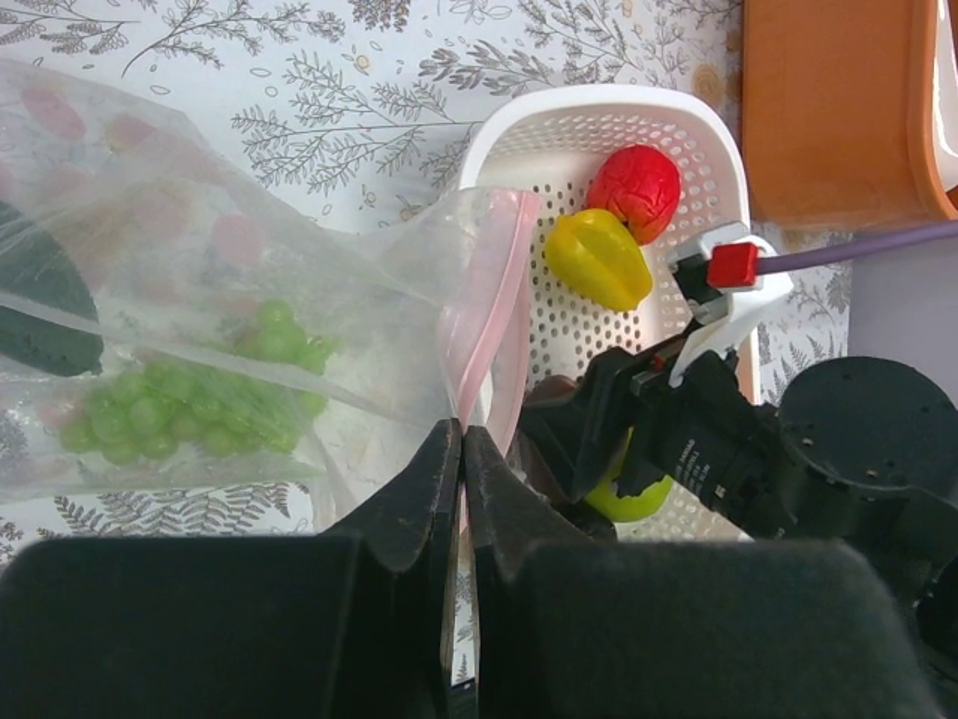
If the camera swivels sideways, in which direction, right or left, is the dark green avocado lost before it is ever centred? right
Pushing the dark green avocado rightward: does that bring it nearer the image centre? yes
